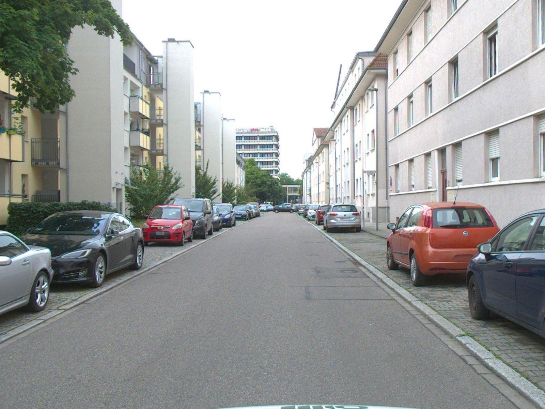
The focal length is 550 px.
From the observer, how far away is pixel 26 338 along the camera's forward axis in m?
7.11

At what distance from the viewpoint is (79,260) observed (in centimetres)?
1061

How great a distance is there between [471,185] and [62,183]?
65.9ft

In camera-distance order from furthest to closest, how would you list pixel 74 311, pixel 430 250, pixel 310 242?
pixel 310 242 > pixel 430 250 > pixel 74 311

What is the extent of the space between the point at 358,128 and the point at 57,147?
25.6 meters

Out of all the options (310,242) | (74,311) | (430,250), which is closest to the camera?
(74,311)

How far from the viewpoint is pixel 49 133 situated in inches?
1252

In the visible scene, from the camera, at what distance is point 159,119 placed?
57618 mm

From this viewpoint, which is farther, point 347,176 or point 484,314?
point 347,176

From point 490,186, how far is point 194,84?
42.1 metres

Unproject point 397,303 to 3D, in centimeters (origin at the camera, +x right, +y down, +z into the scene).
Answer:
(197, 149, 860)

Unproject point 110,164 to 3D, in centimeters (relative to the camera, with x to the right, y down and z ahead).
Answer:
(-824, -196, 2834)

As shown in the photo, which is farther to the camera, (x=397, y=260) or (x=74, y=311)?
(x=397, y=260)

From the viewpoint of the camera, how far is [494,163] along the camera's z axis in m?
16.8

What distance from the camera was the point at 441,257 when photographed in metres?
9.50

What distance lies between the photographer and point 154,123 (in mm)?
52666

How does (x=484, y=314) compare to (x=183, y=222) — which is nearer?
(x=484, y=314)

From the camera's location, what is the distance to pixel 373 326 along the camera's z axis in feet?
23.0

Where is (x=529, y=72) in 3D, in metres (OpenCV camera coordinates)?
(6.55, -3.20, 13.74)

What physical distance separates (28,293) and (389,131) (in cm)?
2652

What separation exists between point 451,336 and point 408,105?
22.3 m

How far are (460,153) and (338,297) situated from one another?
1252 cm

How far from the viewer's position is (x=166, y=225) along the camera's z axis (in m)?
21.3
